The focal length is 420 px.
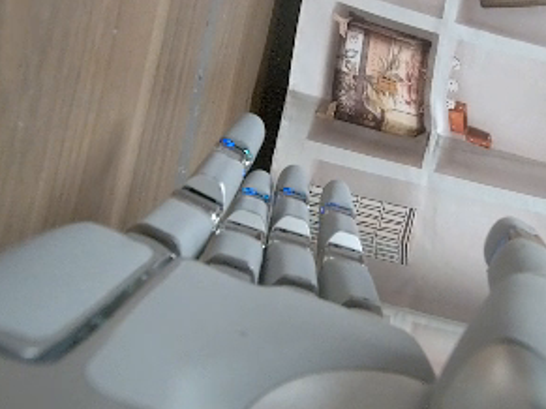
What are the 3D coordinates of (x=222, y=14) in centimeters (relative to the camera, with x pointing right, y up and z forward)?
(-3.5, 13.5, 33.5)

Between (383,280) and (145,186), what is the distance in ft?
1.040

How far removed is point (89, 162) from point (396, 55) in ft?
1.362

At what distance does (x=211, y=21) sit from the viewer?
31.5 centimetres

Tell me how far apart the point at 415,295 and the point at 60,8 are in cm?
44.1

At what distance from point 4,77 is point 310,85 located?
1.250 feet

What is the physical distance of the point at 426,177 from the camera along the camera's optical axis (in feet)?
1.592

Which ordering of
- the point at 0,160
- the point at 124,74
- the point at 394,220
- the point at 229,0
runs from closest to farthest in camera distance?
the point at 0,160 → the point at 124,74 → the point at 229,0 → the point at 394,220

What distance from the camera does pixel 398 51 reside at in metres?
0.507

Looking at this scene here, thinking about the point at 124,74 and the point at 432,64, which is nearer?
the point at 124,74

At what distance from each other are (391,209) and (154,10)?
33.9 centimetres

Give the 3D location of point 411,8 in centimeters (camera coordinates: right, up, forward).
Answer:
(18.0, 23.5, 50.6)

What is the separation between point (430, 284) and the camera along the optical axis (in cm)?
48.3

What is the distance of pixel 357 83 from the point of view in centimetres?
49.5

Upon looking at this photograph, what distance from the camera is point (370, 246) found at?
19.03 inches

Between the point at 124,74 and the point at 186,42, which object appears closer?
the point at 124,74

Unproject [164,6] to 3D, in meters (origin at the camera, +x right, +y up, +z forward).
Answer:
(-0.054, 0.098, 0.241)

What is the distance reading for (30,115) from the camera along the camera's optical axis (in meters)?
0.163

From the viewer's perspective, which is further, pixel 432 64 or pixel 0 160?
pixel 432 64

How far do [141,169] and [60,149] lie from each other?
7.6cm

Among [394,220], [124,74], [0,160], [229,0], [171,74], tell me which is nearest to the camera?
[0,160]

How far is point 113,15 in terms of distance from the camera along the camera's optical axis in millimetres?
196

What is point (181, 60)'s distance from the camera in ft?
0.910
